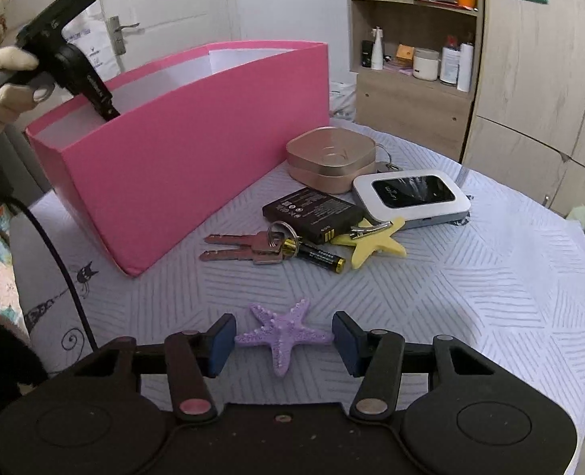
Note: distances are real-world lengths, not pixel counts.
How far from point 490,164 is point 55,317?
3.830ft

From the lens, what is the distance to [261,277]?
0.200m

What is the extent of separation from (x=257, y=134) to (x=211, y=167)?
0.185 ft

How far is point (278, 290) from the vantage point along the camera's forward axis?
19.1 centimetres

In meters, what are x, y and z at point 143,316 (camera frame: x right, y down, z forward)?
(-0.100, 0.052, 0.179)

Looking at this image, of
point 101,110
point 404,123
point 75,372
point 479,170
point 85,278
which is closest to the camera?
point 75,372

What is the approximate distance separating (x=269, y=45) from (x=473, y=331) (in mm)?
372

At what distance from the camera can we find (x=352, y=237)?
208mm

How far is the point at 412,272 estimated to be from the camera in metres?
0.195

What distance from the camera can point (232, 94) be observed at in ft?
0.687

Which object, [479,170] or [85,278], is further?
[479,170]

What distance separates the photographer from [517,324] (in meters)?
0.156

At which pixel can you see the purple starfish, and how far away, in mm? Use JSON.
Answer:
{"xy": [282, 336], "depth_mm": 155}

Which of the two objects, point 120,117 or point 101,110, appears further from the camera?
point 101,110

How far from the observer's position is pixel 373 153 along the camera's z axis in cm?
26.7

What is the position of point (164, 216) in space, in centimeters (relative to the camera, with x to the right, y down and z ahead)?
(-9.3, -1.6, 20.4)

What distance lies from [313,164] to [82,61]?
0.241 meters

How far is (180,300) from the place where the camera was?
187 mm
